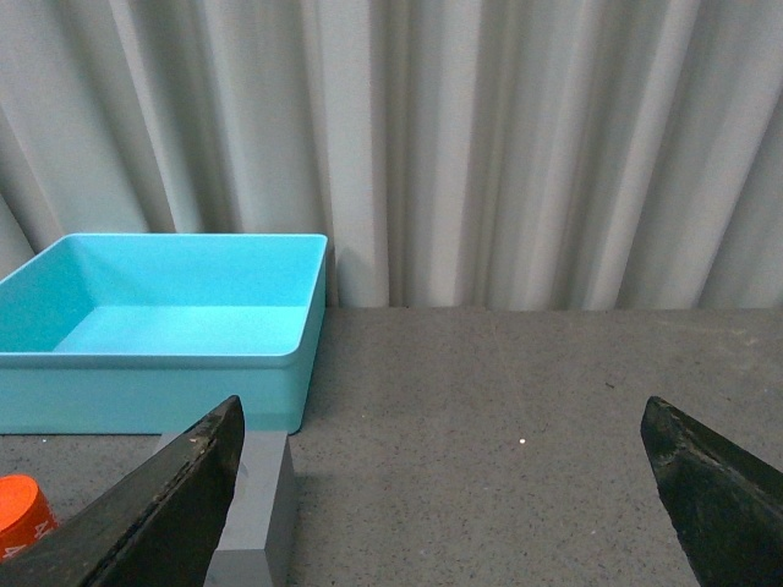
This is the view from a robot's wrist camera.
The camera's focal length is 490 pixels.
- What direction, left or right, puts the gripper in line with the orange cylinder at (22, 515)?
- left
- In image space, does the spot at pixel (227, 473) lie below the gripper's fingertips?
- yes
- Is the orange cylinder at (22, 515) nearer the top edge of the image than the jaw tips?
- no
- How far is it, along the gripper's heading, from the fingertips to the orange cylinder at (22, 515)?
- around 10.6cm
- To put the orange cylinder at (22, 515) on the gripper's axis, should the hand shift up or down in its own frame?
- down
